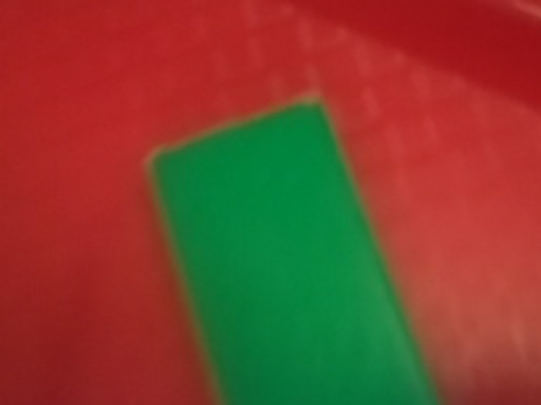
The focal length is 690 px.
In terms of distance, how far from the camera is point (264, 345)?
107mm

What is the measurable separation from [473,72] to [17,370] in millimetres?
92

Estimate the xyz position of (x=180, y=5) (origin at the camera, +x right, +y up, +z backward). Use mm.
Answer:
(-17, 37, -132)

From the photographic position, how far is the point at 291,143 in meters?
0.116

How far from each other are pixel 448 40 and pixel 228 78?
0.131 feet

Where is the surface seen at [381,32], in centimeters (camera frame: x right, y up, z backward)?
(2.0, 3.1, -12.3)

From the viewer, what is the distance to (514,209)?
113 millimetres

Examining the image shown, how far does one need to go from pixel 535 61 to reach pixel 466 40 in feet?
0.041

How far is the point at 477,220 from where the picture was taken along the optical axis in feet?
0.372

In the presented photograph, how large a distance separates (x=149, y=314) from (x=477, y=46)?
2.82 inches

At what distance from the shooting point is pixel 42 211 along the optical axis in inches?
4.84

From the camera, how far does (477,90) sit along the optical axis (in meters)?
0.120

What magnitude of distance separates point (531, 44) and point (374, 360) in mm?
59

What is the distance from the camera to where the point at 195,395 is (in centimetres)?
11.2

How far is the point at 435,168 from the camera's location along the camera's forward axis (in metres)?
0.117

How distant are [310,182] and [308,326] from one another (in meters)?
0.023

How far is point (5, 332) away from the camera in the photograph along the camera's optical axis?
4.66 inches

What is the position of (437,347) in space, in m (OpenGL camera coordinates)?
(0.027, -0.024, -0.109)
